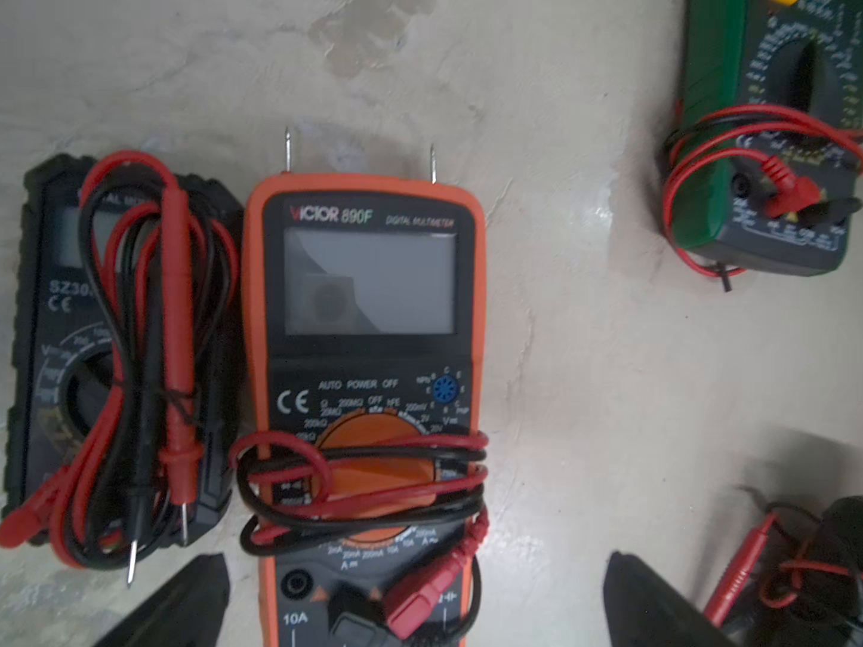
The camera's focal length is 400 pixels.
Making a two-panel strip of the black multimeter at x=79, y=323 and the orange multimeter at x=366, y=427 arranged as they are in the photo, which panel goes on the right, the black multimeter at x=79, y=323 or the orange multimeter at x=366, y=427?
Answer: the orange multimeter
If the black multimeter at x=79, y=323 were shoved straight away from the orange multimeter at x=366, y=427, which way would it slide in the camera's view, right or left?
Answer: left
